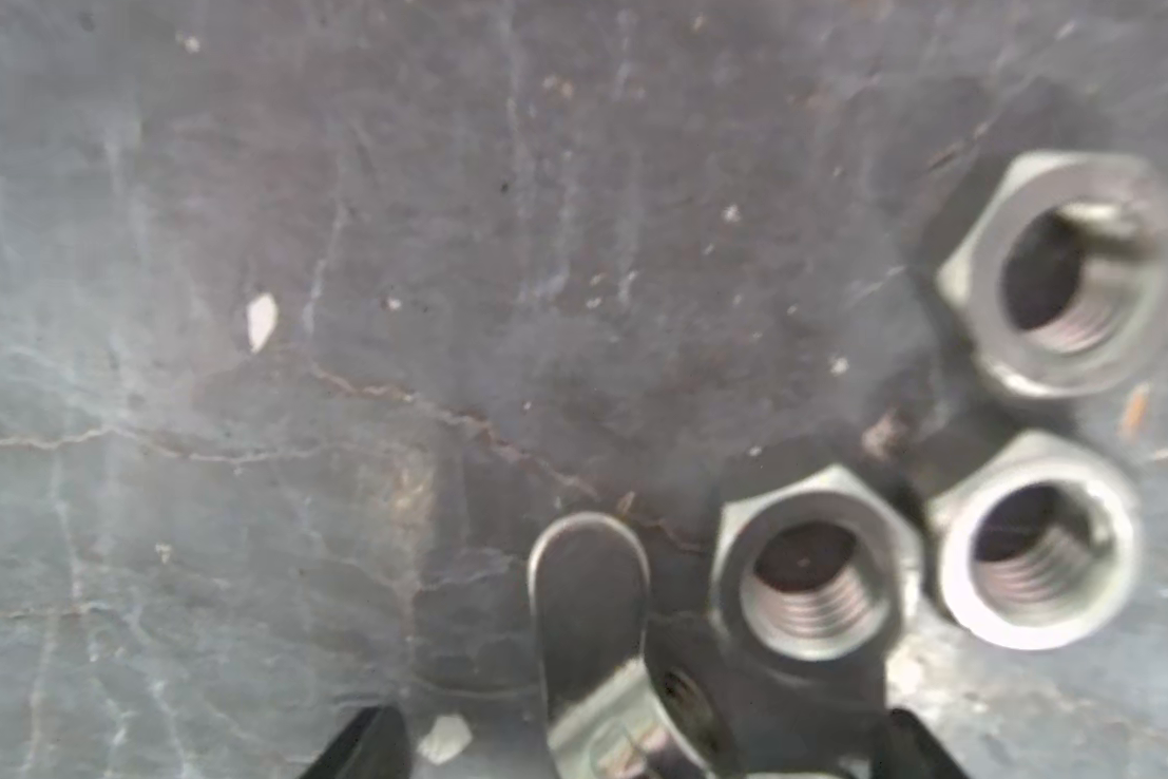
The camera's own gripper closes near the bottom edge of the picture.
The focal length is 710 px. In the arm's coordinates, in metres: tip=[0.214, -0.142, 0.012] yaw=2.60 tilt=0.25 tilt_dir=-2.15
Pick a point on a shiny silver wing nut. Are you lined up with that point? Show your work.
Shiny silver wing nut: pixel (632, 758)
Going straight down, the gripper lands at: (625, 753)
Gap right in the picture ≈ 0.001 m
Gap up in the picture ≈ 0.006 m
Picture right, in the arm's axes = (cos(yaw), sin(yaw)) = (cos(2.60), sin(2.60)) = (-0.857, 0.516)
Picture up, in the arm's axes = (-sin(yaw), cos(yaw)) = (-0.516, -0.857)
Move = gap right × picture right + gap up × picture up = 0.001 × (-0.857, 0.516) + 0.006 × (-0.516, -0.857) = (-0.004, -0.005) m
Goal = tip + move = (0.214, -0.142) + (-0.004, -0.005) = (0.210, -0.147) m
Length of the move = √((-0.004)² + (-0.005)²) = 0.006 m
Lined up (within 0.02 m)? 0.006 < 0.02, so yes
